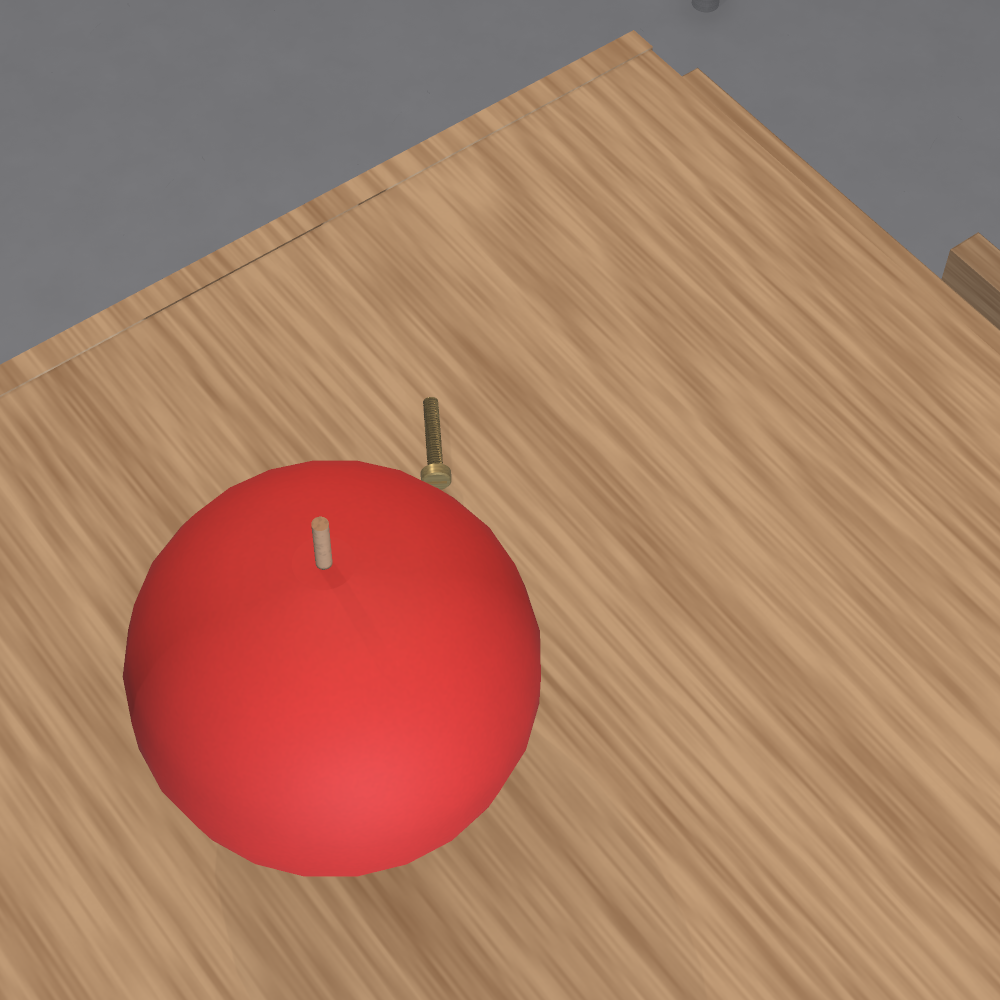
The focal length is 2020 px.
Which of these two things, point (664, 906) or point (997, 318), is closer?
point (664, 906)

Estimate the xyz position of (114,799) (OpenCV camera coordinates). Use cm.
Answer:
(-6.5, 5.0, 34.1)

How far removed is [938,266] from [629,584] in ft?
5.113

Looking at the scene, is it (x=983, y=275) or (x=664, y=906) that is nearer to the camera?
(x=664, y=906)

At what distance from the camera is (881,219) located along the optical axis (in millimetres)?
1893

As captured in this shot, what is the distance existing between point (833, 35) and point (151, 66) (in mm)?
681

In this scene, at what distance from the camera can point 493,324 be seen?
401 millimetres

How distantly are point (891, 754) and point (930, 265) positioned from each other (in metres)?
1.570

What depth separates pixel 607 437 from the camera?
386 millimetres

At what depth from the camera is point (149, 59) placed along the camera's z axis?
1999 mm

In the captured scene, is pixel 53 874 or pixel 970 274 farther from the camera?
pixel 970 274

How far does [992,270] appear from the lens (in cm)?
60.9

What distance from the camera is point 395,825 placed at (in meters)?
0.299

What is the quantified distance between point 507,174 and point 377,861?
0.564 feet

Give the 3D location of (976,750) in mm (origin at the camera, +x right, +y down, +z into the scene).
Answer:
(82, 43, 349)

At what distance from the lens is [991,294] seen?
24.00 inches

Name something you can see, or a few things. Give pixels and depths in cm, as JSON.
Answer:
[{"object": "bolt", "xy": [434, 447], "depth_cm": 37.9}]

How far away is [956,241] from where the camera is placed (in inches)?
73.97
